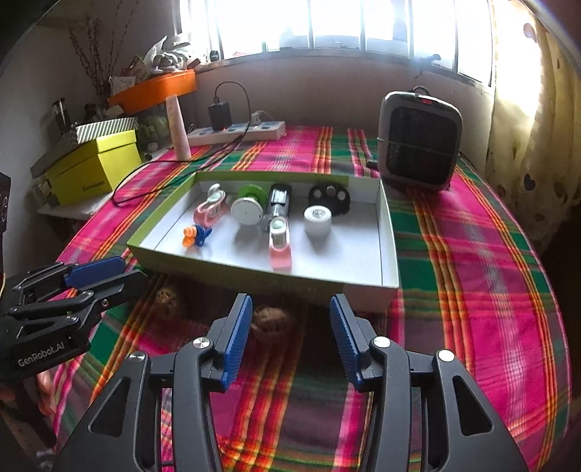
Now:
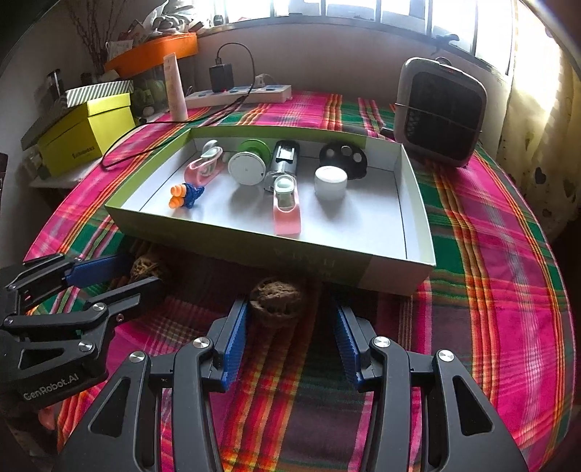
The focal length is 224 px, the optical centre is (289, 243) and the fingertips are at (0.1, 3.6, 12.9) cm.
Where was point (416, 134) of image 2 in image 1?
[397, 165]
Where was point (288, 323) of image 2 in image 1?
[280, 339]
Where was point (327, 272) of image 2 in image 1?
[312, 296]
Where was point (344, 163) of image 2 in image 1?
[329, 202]
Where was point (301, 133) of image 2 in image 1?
[292, 176]
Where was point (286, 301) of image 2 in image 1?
[276, 322]
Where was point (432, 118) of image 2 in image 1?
[410, 149]
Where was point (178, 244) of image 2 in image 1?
[192, 277]
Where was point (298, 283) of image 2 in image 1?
[288, 307]
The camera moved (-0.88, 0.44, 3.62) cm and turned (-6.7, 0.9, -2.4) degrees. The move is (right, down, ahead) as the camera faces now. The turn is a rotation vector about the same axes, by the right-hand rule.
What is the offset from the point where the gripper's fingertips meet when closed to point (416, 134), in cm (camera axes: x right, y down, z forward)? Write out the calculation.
In image 1: (397, 165)
Lens distortion: too large to triangulate
Depth by eye ≈ 21.8 cm
Right of the camera ≈ 15.7 cm
Down from the camera ≈ -13.5 cm
From the fingertips = (right, down, depth) - fingertips = (15.7, -13.5, 21.8) - (0.1, 3.6, 12.9) = (15.6, -17.1, 8.9) cm
Would closing now pinch that exact spot? no
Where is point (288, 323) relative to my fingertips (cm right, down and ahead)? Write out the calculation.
In image 1: (280, 339)
Lens distortion: too large to triangulate
Depth by eye ≈ 11.0 cm
Right of the camera ≈ 0.0 cm
Down from the camera ≈ 4.1 cm
From the fingertips = (right, down, depth) - fingertips = (0.0, 4.1, 11.0) - (0.1, 3.6, 12.9) = (-0.1, 0.5, -1.9) cm
Would closing now pinch that exact spot? yes
